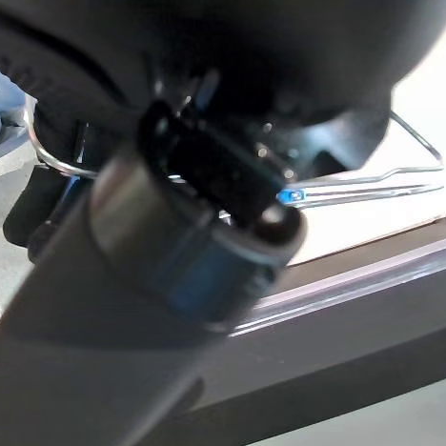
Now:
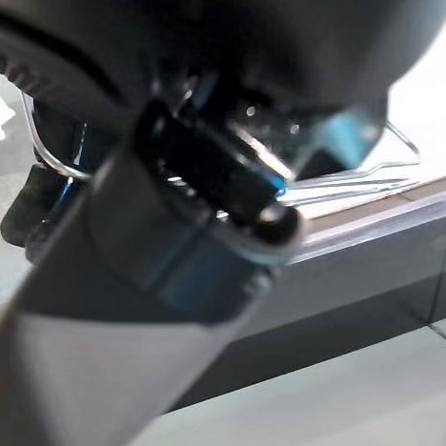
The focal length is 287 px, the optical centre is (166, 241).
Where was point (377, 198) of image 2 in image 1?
[424, 223]
